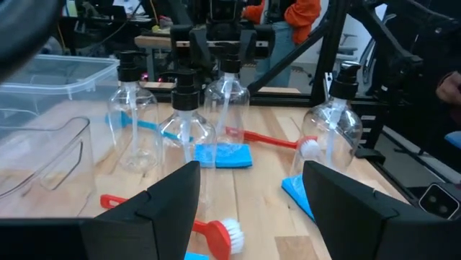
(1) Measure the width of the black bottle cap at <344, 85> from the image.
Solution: Roughly 26 mm
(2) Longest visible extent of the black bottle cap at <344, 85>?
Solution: Roughly 41 mm
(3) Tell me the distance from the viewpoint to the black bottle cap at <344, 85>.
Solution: Roughly 263 mm
